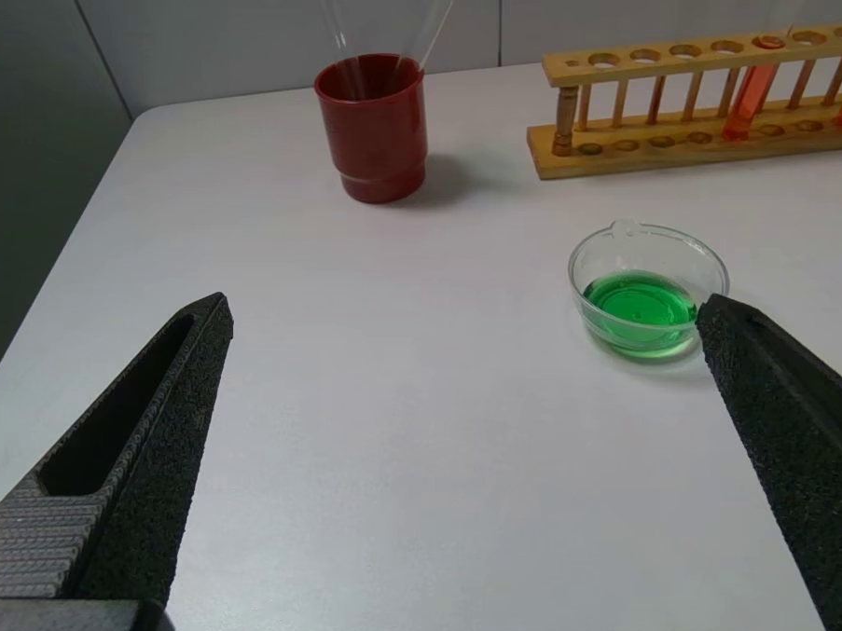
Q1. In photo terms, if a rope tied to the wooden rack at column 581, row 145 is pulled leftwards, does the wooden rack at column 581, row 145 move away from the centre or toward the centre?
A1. toward the centre

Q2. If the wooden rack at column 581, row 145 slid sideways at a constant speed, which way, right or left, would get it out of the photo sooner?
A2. right

